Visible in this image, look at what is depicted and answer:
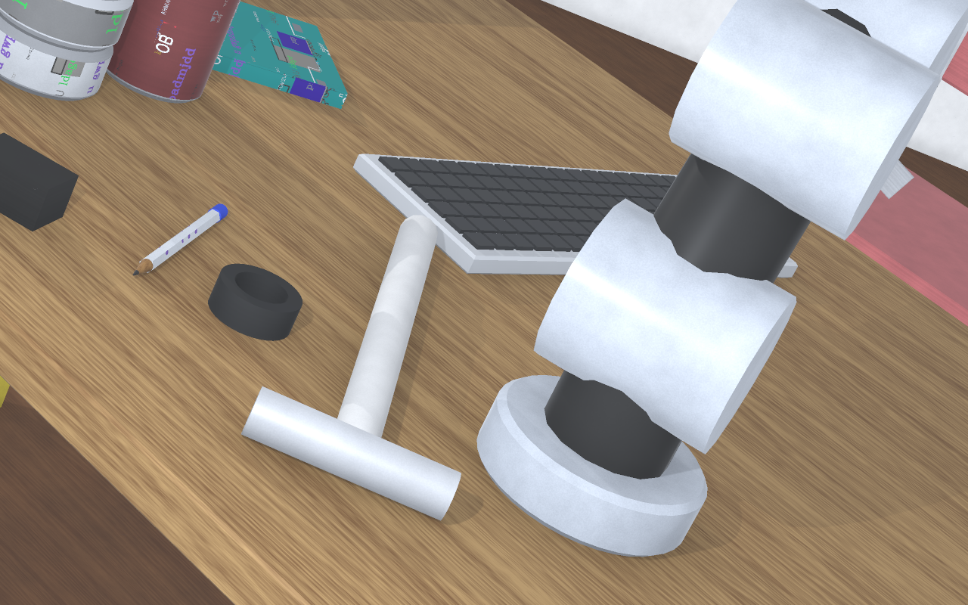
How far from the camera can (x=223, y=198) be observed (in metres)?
1.334

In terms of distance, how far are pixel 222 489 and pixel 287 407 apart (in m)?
0.064

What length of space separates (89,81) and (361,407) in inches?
14.29

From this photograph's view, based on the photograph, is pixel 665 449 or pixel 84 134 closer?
pixel 665 449

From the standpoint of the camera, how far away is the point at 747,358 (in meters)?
1.099

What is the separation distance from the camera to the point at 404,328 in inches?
48.22

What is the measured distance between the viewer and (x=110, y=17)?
1.344 m

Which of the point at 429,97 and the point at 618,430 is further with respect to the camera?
the point at 429,97

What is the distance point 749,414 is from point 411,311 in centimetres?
26.4

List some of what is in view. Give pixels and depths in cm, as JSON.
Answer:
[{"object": "hammer", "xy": [368, 397], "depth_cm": 112.8}]

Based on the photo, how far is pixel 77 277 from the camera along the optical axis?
116.2cm

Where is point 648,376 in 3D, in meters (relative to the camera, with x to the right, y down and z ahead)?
(0.085, 0.038, 1.116)

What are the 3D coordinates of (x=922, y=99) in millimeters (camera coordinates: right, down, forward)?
(220, -102, 1085)

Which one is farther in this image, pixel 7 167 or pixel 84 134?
pixel 84 134

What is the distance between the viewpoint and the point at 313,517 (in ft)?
3.449

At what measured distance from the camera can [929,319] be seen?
67.24 inches

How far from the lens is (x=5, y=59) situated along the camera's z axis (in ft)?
4.386

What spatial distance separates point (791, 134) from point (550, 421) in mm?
207
